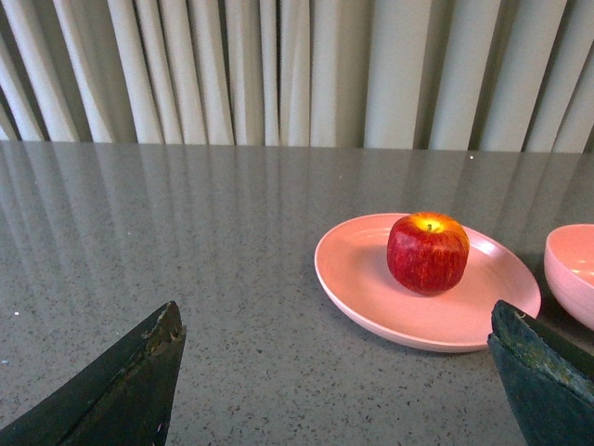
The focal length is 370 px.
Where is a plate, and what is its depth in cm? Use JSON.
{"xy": [362, 280], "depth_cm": 35.8}
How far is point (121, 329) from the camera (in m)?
0.305
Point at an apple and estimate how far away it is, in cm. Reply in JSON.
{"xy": [427, 254], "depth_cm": 30.2}
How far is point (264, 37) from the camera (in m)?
0.637
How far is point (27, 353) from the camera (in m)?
0.280
